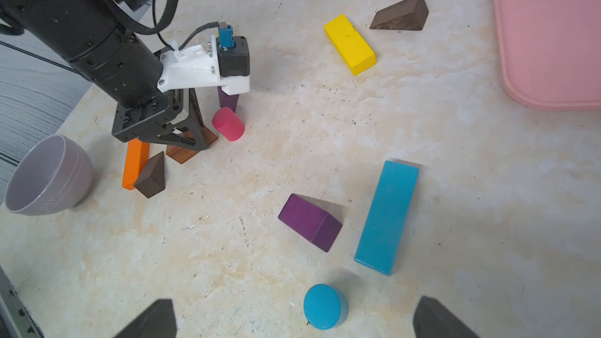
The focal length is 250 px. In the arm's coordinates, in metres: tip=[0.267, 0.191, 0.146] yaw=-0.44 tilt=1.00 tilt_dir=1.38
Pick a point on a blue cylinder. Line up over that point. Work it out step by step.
Blue cylinder: at (326, 306)
Going straight down, the gripper lands at: (358, 306)
Gap right in the picture ≈ -0.019 m
Gap up in the picture ≈ -0.001 m
Picture right, in the arm's axes = (cos(yaw), sin(yaw)) = (cos(-0.44), sin(-0.44)) = (0.905, -0.426)
Picture up, in the arm's axes = (-sin(yaw), cos(yaw)) = (0.426, 0.905)
Move = gap right · picture right + gap up · picture up = -0.019 · (0.905, -0.426) + (-0.001) · (0.426, 0.905) = (-0.018, 0.007) m
Goal = tip + move = (0.267, 0.191) + (-0.018, 0.007) = (0.249, 0.198) m
Length of the move = √((-0.018)² + 0.007²) = 0.019 m
Lined up already (within 0.02 m)? 0.019 < 0.02, so yes
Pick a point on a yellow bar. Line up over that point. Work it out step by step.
Yellow bar: at (349, 43)
Going straight down, the gripper lands at: (358, 306)
Gap right in the picture ≈ 0.021 m, after correcting for the viewing angle (in raw pixels, the point is left of the landing spot)
Gap up in the picture ≈ 0.262 m
Picture right, in the arm's axes = (cos(yaw), sin(yaw)) = (cos(-0.44), sin(-0.44)) = (0.905, -0.426)
Picture up, in the arm's axes = (-sin(yaw), cos(yaw)) = (0.426, 0.905)
Move = gap right · picture right + gap up · picture up = 0.021 · (0.905, -0.426) + 0.262 · (0.426, 0.905) = (0.131, 0.228) m
Goal = tip + move = (0.267, 0.191) + (0.131, 0.228) = (0.398, 0.419) m
Length of the move = √(0.131² + 0.228²) = 0.263 m
Lined up already (within 0.02 m)? 0.263 ≥ 0.02, so no
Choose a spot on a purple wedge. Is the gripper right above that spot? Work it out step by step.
Purple wedge: at (309, 221)
Going straight down, the gripper lands at: (358, 306)
Gap right in the picture ≈ -0.034 m
Gap up in the picture ≈ 0.063 m
Picture right, in the arm's axes = (cos(yaw), sin(yaw)) = (cos(-0.44), sin(-0.44)) = (0.905, -0.426)
Picture up, in the arm's axes = (-sin(yaw), cos(yaw)) = (0.426, 0.905)
Move = gap right · picture right + gap up · picture up = -0.034 · (0.905, -0.426) + 0.063 · (0.426, 0.905) = (-0.004, 0.071) m
Goal = tip + move = (0.267, 0.191) + (-0.004, 0.071) = (0.263, 0.262) m
Length of the move = √((-0.004)² + 0.071²) = 0.071 m
Lined up (within 0.02 m)? 0.071 ≥ 0.02, so no
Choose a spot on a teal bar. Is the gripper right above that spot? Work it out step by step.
Teal bar: at (386, 217)
Going straight down, the gripper lands at: (358, 306)
Gap right in the picture ≈ 0.033 m
Gap up in the picture ≈ 0.062 m
Picture right, in the arm's axes = (cos(yaw), sin(yaw)) = (cos(-0.44), sin(-0.44)) = (0.905, -0.426)
Picture up, in the arm's axes = (-sin(yaw), cos(yaw)) = (0.426, 0.905)
Move = gap right · picture right + gap up · picture up = 0.033 · (0.905, -0.426) + 0.062 · (0.426, 0.905) = (0.056, 0.042) m
Goal = tip + move = (0.267, 0.191) + (0.056, 0.042) = (0.323, 0.233) m
Length of the move = √(0.056² + 0.042²) = 0.070 m
Lined up (within 0.02 m)? 0.070 ≥ 0.02, so no
